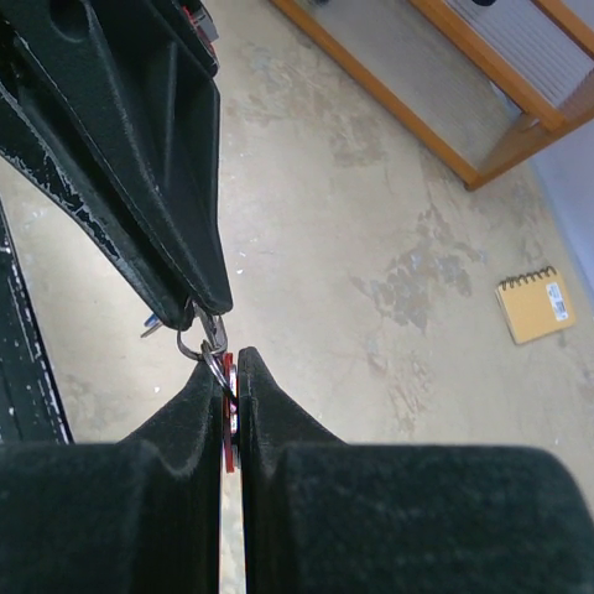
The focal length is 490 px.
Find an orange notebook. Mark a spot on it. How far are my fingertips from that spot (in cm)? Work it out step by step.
Where the fingertips would meet: at (232, 355), depth ≈ 15.0 cm
Orange notebook: at (533, 300), depth ≈ 64.8 cm
Forward = object depth - fingertip depth = 64.8 - 15.0 = 49.8 cm
Right of the fingertips ≈ 40.2 cm
Down from the fingertips ≈ -2.0 cm
Straight-line distance = √(forward² + right² + down²) = √(49.8² + 40.2² + (-2.0)²) = 64.0 cm
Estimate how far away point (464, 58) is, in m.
0.715
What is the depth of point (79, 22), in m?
0.106
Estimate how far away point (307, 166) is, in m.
0.624
